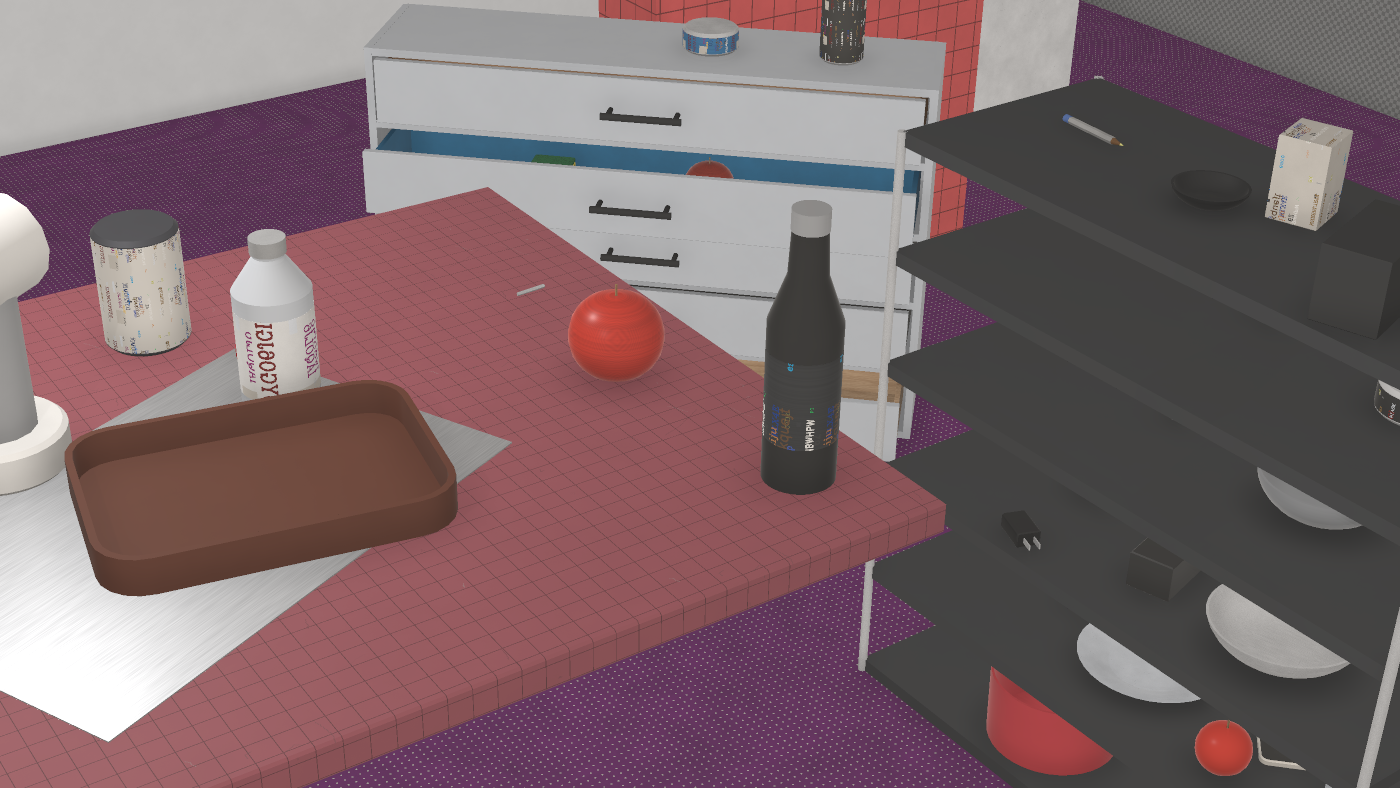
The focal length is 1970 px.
(1) dist the spot at column 1298, row 759 to the bottle @ column 274, row 321 (feet)? Round it. Answer in a sentence.
Solution: I get 4 feet.
(2) Tell me the distance between the camera and the bottle @ column 274, row 321. Answer in feet. Round it. Tell me briefly.
Solution: 5 feet or so.
(3) Checking: how far is the can @ column 141, row 282 from my camera right now (feet)? Round it. Tell me briefly.
Solution: Around 5 feet.
